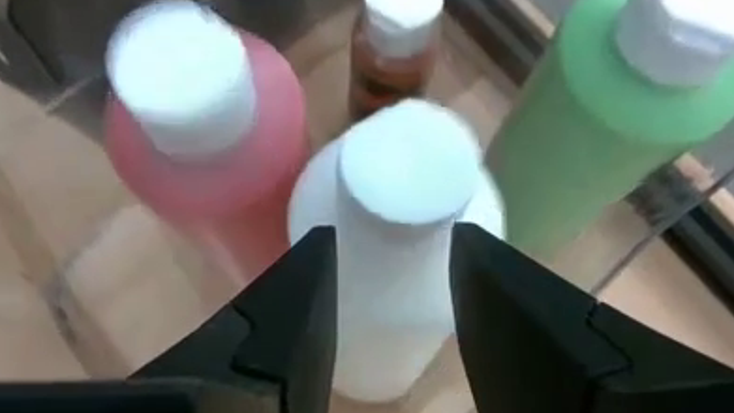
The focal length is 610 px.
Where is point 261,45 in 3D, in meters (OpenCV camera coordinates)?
(-0.027, -0.042, 0.155)

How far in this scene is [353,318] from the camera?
139mm

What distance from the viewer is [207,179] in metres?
0.14

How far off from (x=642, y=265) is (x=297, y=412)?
0.26 metres

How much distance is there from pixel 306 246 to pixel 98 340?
0.22 metres

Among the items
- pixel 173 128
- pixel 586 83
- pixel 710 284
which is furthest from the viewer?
pixel 710 284

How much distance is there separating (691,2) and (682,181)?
0.563 ft

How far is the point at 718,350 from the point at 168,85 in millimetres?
263

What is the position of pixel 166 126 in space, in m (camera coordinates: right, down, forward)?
(-0.042, -0.017, 0.126)

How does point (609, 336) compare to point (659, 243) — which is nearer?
point (609, 336)

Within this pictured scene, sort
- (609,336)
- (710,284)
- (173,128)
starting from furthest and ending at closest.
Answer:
(710,284) → (173,128) → (609,336)

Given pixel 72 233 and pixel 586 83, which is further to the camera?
pixel 72 233

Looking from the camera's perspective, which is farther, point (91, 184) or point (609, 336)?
point (91, 184)

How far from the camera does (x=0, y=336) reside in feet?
0.90

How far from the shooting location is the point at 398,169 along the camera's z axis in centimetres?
11.5

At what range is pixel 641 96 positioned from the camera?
5.99 inches

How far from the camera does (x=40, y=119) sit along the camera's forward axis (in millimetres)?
302

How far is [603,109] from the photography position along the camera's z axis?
0.519 feet

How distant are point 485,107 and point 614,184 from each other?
0.13 metres

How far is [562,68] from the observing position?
162 mm

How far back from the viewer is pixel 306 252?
3.65 inches

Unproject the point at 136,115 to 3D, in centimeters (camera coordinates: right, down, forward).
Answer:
(-4.8, -1.9, 12.4)
